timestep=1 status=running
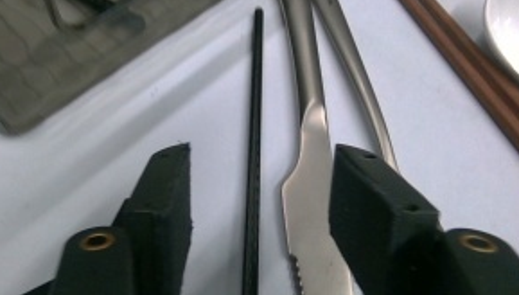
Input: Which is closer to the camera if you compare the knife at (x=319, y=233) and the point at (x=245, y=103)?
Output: knife at (x=319, y=233)
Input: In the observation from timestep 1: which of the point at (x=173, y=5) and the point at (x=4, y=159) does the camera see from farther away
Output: point at (x=173, y=5)
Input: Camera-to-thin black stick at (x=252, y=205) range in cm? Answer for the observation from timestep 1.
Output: 14.2
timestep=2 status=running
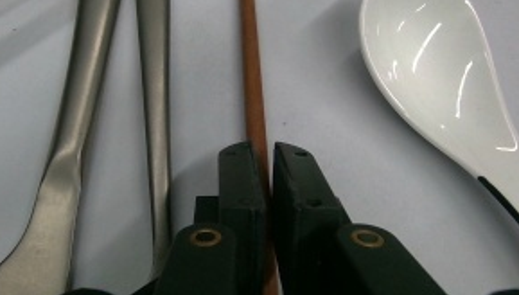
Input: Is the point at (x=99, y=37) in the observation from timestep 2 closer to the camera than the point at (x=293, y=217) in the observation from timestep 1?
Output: Yes
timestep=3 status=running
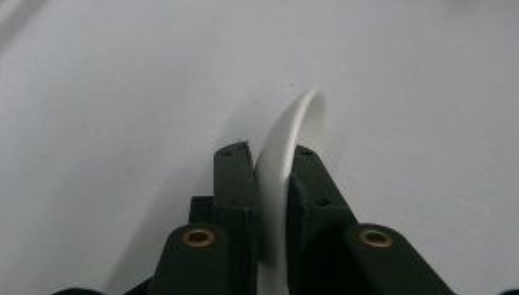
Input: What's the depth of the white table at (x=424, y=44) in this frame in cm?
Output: 18.6
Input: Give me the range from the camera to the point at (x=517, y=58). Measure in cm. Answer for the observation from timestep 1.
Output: 18.8
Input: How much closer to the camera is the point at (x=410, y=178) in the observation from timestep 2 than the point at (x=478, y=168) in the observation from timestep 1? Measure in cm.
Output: 4.2
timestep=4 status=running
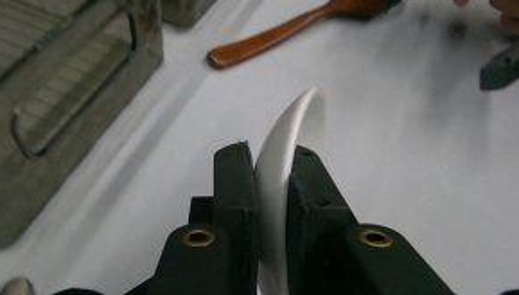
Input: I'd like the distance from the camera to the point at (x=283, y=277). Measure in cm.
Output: 8.6
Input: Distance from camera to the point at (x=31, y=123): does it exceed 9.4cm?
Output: Yes
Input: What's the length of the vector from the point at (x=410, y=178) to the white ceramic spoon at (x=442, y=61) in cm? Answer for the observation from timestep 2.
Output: 4.0
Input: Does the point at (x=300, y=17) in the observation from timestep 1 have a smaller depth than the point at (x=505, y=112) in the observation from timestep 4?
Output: Yes
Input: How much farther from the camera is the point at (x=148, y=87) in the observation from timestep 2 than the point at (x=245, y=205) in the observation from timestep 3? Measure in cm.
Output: 4.0
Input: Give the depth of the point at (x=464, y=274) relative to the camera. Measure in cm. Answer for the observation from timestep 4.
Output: 20.0
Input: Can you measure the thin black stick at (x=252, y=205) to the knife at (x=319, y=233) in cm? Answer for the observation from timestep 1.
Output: 2.5
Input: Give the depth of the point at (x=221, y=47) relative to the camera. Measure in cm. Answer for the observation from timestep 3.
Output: 16.5
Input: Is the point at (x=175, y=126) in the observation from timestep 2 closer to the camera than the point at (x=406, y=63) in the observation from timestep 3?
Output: Yes
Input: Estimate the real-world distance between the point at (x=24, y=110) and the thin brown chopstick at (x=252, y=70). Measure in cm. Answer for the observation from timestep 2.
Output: 7.2
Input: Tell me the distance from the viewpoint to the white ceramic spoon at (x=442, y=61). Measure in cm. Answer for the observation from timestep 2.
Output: 13.2
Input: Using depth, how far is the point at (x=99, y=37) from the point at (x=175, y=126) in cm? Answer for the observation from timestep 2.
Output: 3.8
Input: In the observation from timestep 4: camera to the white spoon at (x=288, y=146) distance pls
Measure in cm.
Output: 10.1
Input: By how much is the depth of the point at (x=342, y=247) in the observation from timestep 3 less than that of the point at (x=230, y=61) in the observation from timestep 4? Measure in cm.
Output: 18.2
